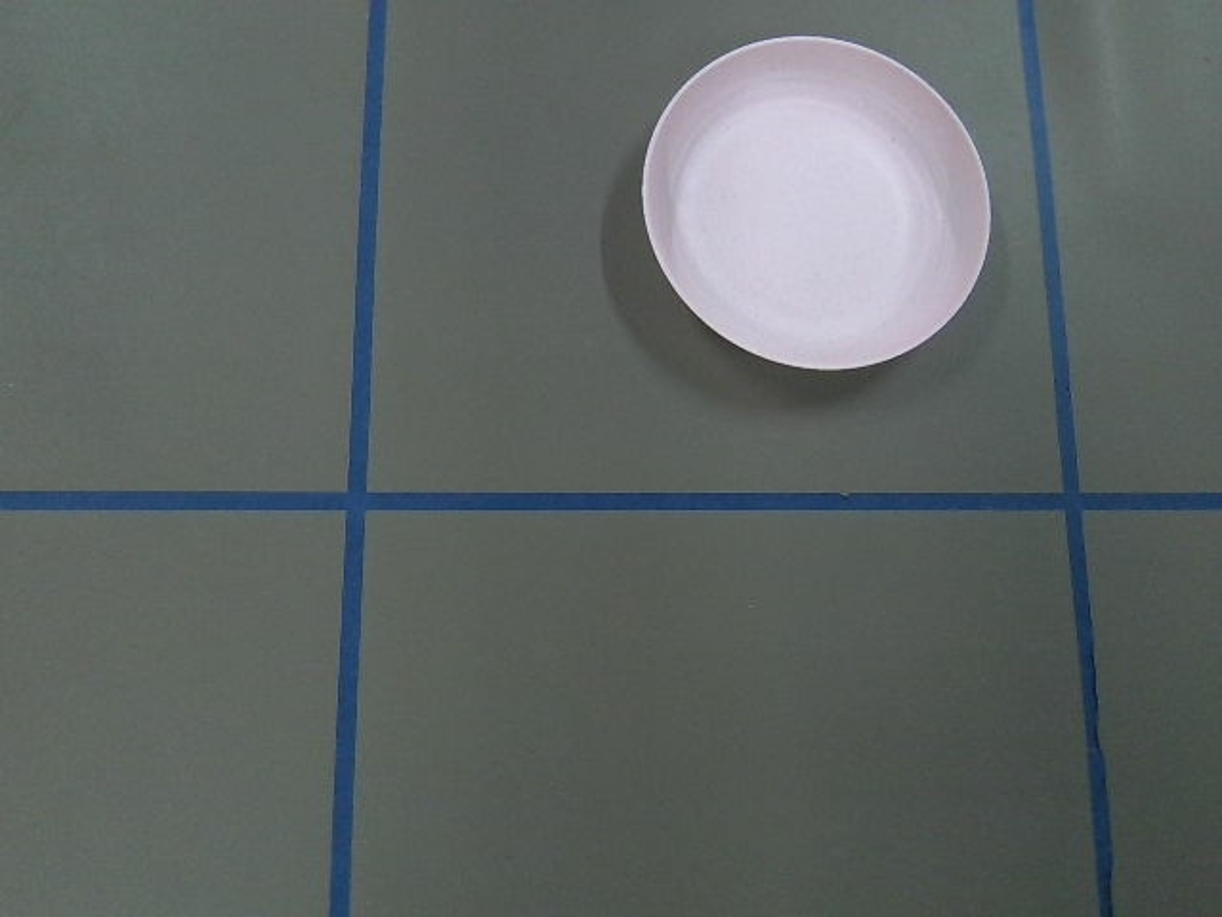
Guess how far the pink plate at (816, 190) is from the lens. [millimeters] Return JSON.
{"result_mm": 521}
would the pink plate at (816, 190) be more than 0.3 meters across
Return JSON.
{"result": false}
